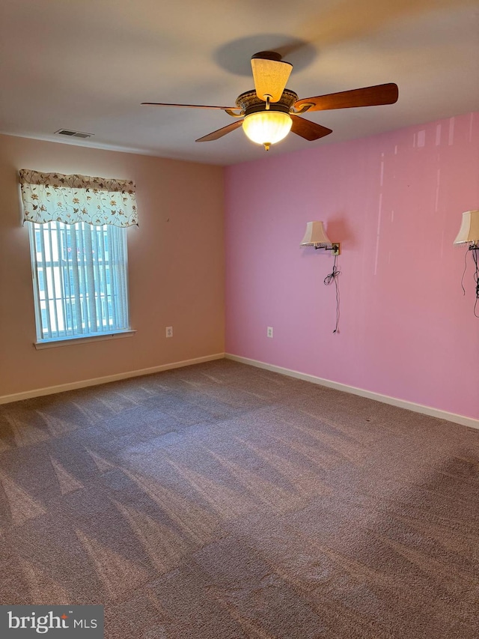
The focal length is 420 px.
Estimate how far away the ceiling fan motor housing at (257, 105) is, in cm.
209.0
